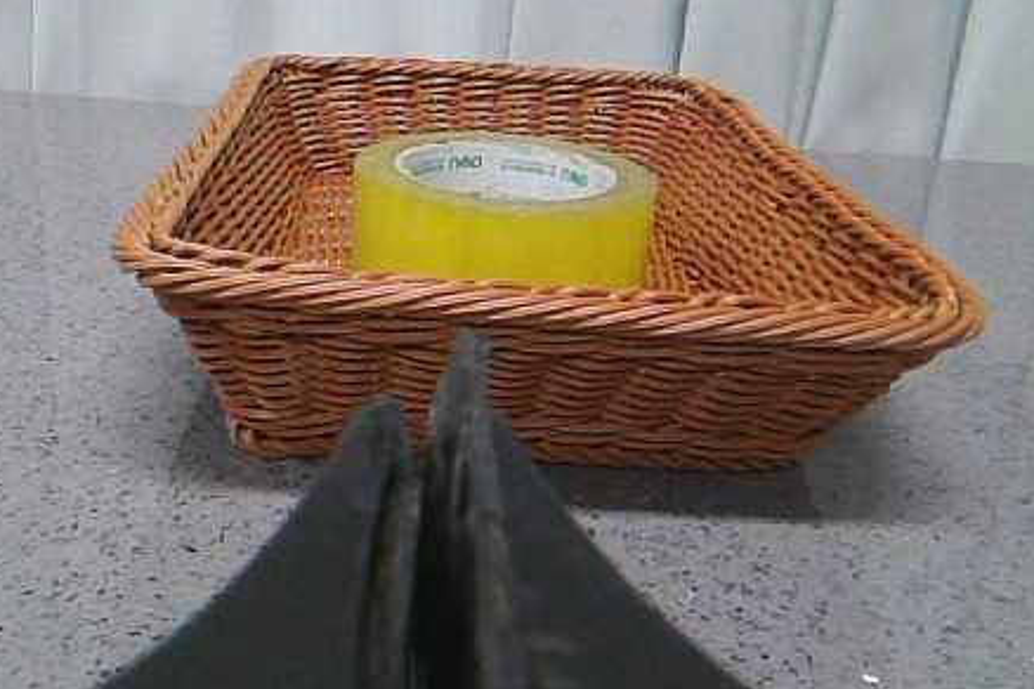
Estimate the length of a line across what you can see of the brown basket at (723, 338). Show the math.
Physical span ≈ 23.6 cm
Edge pixels: (114, 249), (954, 275)
Span in the image = √((954 - 114)² + (275 - 249)²) = 840 px
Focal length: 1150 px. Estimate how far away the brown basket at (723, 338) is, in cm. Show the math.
Distance from the camera = focal length · physical span / span in the image = 1150 · 23.6 / 840 = 32.3 cm
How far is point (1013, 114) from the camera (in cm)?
80.0
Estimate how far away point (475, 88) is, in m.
0.611
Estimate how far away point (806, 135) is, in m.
0.804
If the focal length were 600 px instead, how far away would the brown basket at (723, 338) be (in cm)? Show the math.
Distance from the camera = focal length · physical span / span in the image = 600 · 23.6 / 840 = 16.9 cm
